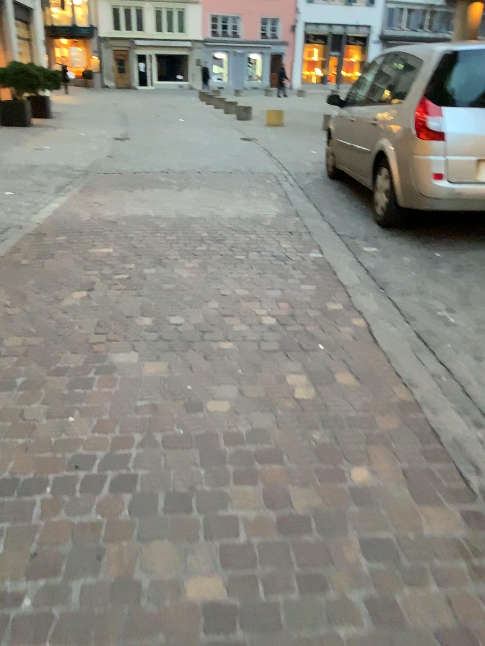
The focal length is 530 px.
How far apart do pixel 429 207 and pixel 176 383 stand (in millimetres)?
3011

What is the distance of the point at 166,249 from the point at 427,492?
2966 mm

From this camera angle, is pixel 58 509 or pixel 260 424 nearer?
pixel 58 509

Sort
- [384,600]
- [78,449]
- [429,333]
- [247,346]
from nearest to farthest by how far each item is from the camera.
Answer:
[384,600] → [78,449] → [247,346] → [429,333]

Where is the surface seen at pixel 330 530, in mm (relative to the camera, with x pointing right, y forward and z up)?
(275, 1641, -659)

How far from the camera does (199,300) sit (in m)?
3.31

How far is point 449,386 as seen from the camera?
98.3 inches

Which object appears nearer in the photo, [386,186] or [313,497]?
[313,497]

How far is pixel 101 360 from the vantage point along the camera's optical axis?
2.58m

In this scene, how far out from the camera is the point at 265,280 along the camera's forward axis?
368cm

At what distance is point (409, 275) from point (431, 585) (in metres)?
2.71

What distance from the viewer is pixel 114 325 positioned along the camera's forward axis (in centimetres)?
295

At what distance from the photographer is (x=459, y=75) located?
4.25 m

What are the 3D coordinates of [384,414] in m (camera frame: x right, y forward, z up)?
(0.60, 2.26, -0.41)

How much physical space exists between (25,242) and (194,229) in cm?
147

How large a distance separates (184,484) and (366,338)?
4.87ft

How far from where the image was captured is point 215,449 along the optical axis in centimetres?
199

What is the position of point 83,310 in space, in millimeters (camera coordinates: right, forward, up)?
(-936, 3158, 33)

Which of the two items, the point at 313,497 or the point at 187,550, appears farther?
the point at 313,497

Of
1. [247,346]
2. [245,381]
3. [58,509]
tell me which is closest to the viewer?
[58,509]

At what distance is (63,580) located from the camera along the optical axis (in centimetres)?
145

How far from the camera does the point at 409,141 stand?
14.6ft

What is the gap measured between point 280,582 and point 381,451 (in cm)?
74
